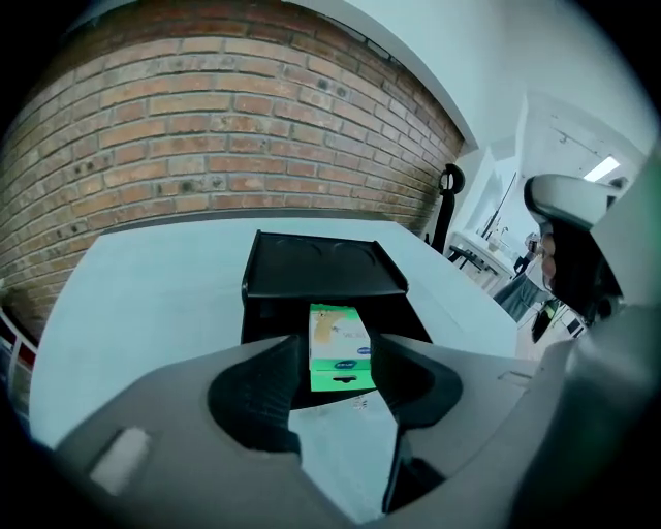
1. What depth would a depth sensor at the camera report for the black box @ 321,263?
24.1 cm
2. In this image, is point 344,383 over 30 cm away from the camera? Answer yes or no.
no
